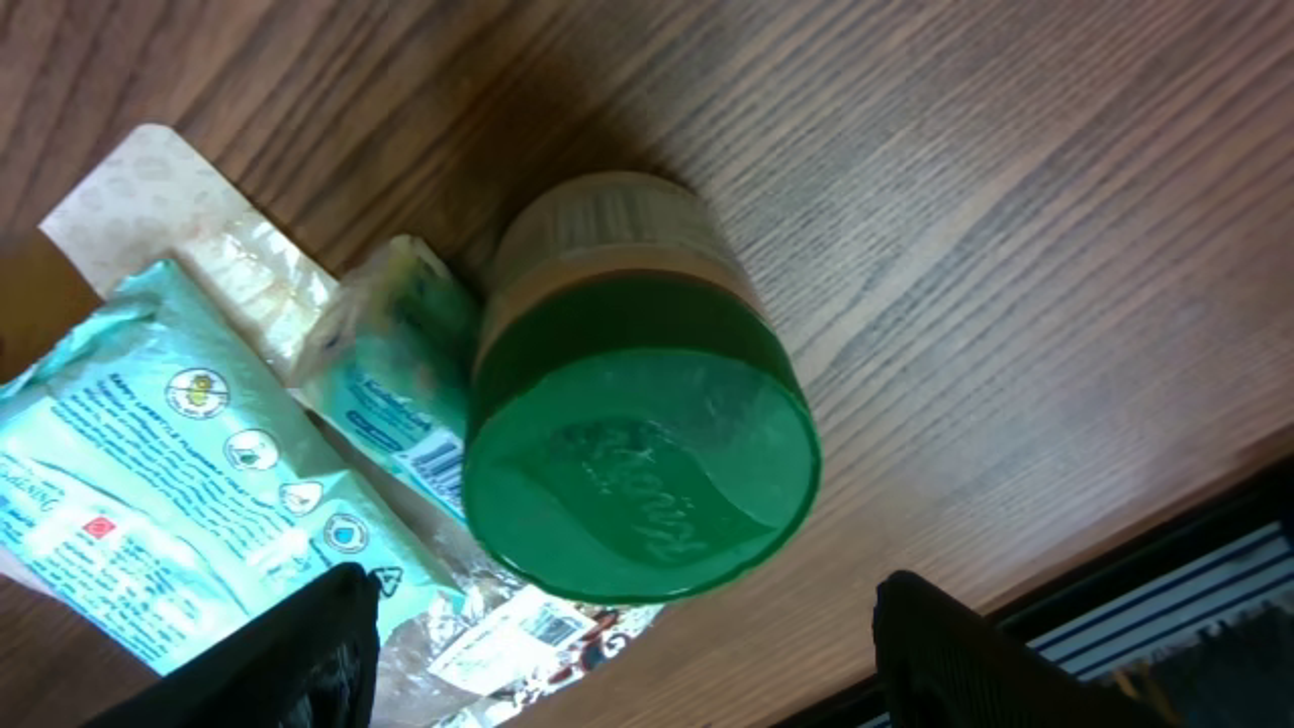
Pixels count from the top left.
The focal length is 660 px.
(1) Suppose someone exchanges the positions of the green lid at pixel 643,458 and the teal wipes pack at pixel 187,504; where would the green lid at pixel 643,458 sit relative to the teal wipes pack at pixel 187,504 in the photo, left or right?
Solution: left
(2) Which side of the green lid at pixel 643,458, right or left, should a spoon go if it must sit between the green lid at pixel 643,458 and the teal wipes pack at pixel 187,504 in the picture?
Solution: left
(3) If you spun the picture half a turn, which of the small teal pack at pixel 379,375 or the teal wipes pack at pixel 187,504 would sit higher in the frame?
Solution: the teal wipes pack
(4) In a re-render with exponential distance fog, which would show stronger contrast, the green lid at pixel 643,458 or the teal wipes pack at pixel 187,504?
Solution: the green lid
